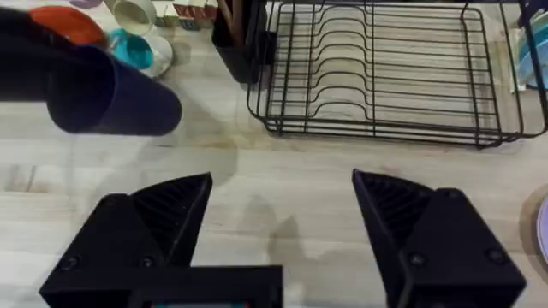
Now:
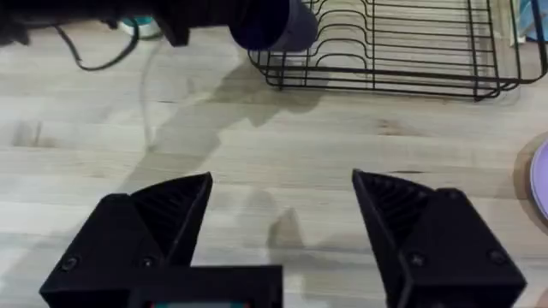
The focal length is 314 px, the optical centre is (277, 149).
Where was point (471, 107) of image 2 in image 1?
[473, 155]
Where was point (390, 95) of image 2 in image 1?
[390, 142]
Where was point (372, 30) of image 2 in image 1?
[372, 77]
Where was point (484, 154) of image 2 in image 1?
[488, 205]
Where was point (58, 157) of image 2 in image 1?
[51, 203]
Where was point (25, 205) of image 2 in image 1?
[13, 254]
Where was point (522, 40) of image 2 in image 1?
[523, 88]
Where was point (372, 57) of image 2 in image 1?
[372, 104]
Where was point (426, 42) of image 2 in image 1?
[426, 88]
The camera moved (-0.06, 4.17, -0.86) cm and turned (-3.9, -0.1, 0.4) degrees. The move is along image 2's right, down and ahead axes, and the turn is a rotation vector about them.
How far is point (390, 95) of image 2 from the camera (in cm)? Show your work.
In image 1: (390, 142)
Lens distortion: small
Without the rotation = (390, 142) rotated by (3.9, 0.1, -0.4) degrees = (391, 120)
Disparity in y = 120 - 95 = 25 px
Pixels from centre = 120 - 149 = -29 px
Depth = (focal length * move down - pixels from centre * move ahead) / disparity = (314 * 4.17 - (-29) * (-0.86)) / 25 = (1309.38 - 24.94) / 25 = 1284.44 / 25 = 51.4 cm
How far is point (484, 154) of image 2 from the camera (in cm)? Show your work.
In image 1: (488, 205)
Lens distortion: small
Without the rotation = (488, 205) rotated by (3.9, 0.1, -0.4) degrees = (487, 182)
Disparity in y = 182 - 154 = 28 px
Pixels from centre = 182 - 149 = 33 px
Depth = (focal length * move down - pixels from centre * move ahead) / disparity = (314 * 4.17 - 33 * (-0.86)) / 28 = (1309.38 - (-28.38)) / 28 = 1337.76 / 28 = 47.8 cm
